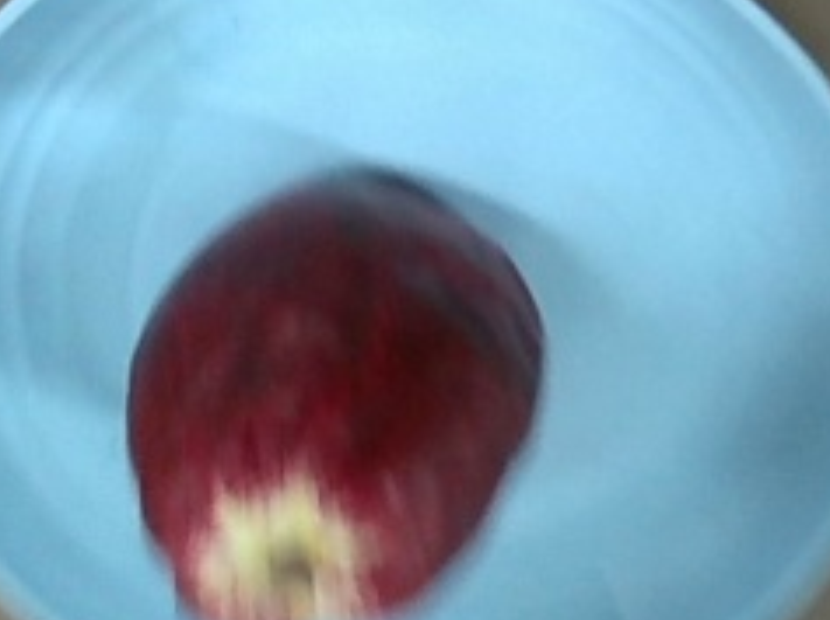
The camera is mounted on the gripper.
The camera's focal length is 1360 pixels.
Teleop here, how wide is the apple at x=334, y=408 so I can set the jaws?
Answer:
7.0 cm
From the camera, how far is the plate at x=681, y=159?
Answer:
27.3 cm
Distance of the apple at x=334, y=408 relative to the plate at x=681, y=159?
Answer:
9.2 cm
